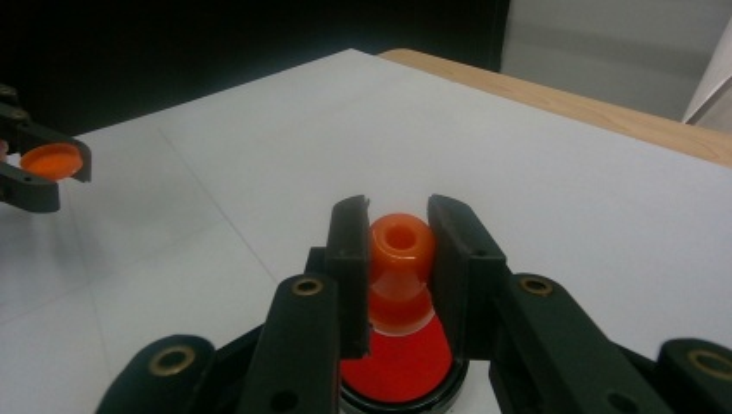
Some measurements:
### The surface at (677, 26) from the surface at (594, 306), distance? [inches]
58.2 inches.

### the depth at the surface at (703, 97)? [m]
1.345 metres.

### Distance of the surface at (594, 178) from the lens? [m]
0.276 metres.

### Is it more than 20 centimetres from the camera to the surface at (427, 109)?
Yes.

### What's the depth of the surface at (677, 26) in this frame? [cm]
119.7 centimetres.

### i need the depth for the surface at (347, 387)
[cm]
15.9 centimetres.

